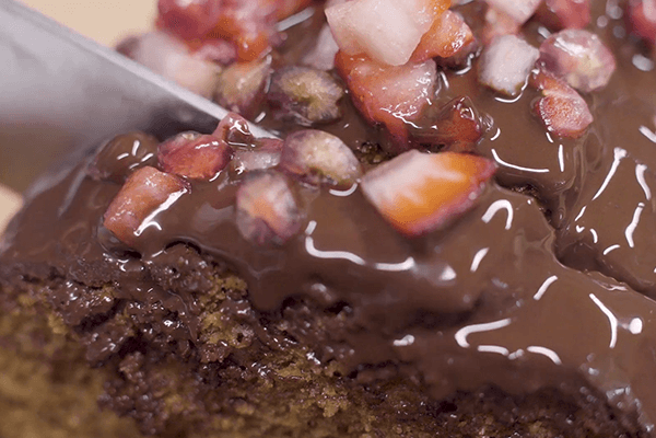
The distance between the lens and pixel (183, 188) is 0.13 m.
The red fruit chunk at pixel (426, 188) and pixel (183, 188) are 0.03 m apart.
Measured in 3D, the distance from pixel (473, 301) to pixel (147, 47) is 0.07 m.
The red fruit chunk at pixel (426, 188) lies at roughly 0.12 m from the camera.
The camera's distance to pixel (617, 124) comes out to 0.14 m.
Of pixel (473, 301) and pixel (147, 47), the one in front from the camera's view is pixel (473, 301).
